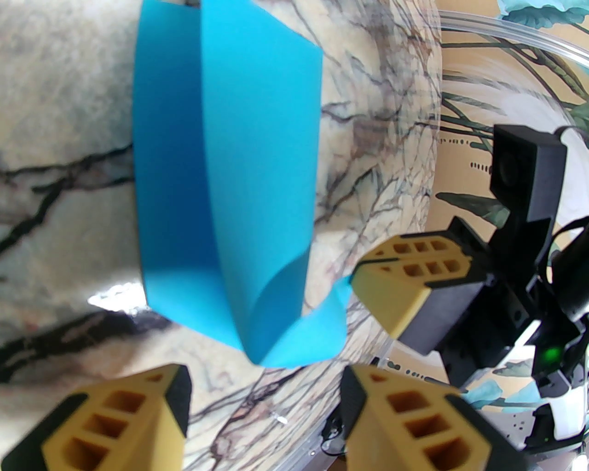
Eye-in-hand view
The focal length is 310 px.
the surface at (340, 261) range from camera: 22 cm
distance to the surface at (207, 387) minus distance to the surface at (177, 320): 3 cm
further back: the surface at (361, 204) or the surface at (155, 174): The surface at (361, 204)
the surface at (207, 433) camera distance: 14 cm
